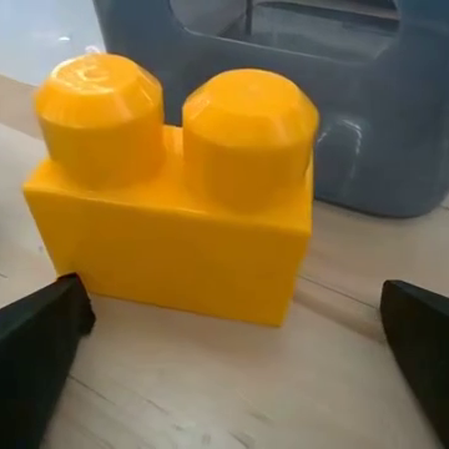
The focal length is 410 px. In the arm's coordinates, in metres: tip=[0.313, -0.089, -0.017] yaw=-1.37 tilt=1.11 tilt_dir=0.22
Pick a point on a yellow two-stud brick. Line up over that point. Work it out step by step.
Yellow two-stud brick: at (170, 205)
Spot straight below the gripper: (235, 295)
Error right in the image ≈ -0.014 m
Error up in the image ≈ 0.000 m
Image right, in the arm's axes = (cos(yaw), sin(yaw)) = (cos(-1.37), sin(-1.37)) = (0.199, -0.980)
Image up, in the arm's axes = (-sin(yaw), cos(yaw)) = (0.980, 0.199)
Move = error right × image right + error up × image up = -0.014 × (0.199, -0.980) + 0.000 × (0.980, 0.199) = (-0.003, 0.014) m
Goal = tip + move = (0.313, -0.089) + (-0.003, 0.014) = (0.310, -0.075) m
Length of the move = √((-0.003)² + 0.014²) = 0.014 m
Already lined up (within 0.02 m)? 0.014 < 0.02, so yes
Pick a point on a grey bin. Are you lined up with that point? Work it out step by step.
Grey bin: at (383, 86)
Spot straight below the gripper: (235, 295)
Error right in the image ≈ 0.039 m
Error up in the image ≈ 0.035 m
Image right, in the arm's axes = (cos(yaw), sin(yaw)) = (cos(-1.37), sin(-1.37)) = (0.199, -0.980)
Image up, in the arm's axes = (-sin(yaw), cos(yaw)) = (0.980, 0.199)
Move = error right × image right + error up × image up = 0.039 × (0.199, -0.980) + 0.035 × (0.980, 0.199) = (0.042, -0.031) m
Goal = tip + move = (0.313, -0.089) + (0.042, -0.031) = (0.355, -0.120) m
Length of the move = √(0.042² + (-0.031)²) = 0.052 m
Lined up (within 0.02 m)? 0.052 ≥ 0.02, so no
